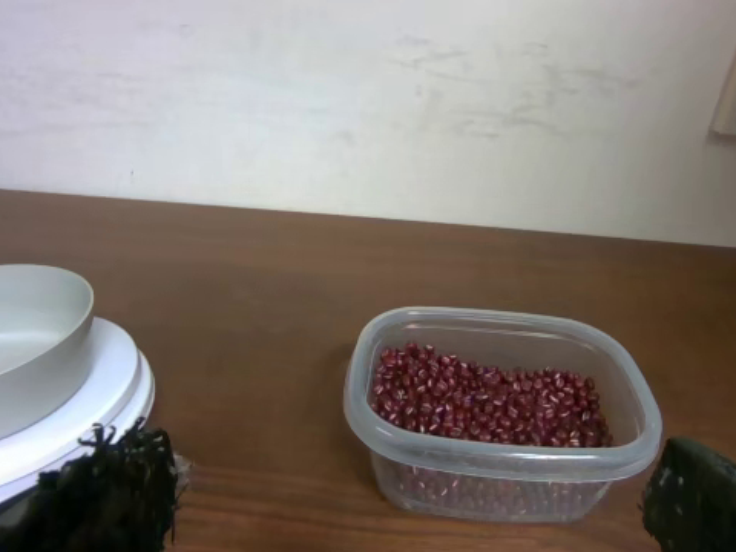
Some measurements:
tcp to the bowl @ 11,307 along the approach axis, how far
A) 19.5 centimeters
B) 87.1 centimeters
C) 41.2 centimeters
A
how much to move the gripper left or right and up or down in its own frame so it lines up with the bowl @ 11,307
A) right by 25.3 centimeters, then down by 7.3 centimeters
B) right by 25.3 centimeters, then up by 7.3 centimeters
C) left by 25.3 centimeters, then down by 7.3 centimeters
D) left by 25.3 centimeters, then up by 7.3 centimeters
C
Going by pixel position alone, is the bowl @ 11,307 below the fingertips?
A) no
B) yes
A
